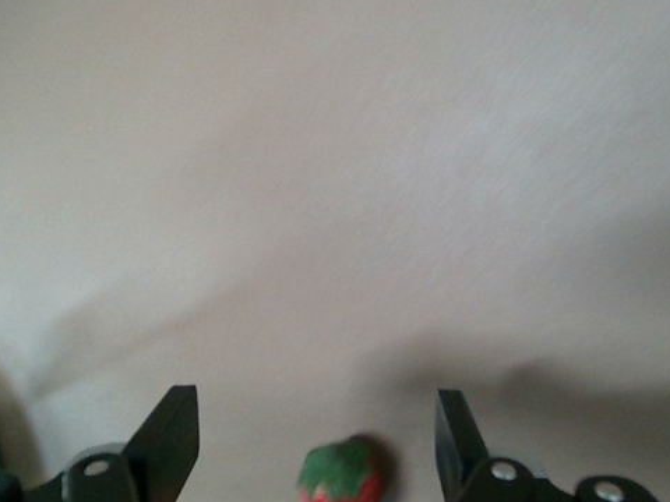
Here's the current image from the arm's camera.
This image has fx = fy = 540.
Guess how far the red strawberry located at (341, 484) is from the lens. (Unit: mm) 209 mm
Quick one: in the hand's frame, is the red strawberry located at (341, 484) up or down from the tool line, and how far (mm)? down: 50 mm
What side-to-side motion aligns the claw with the red strawberry located at (341, 484) (mm)? right: 6 mm
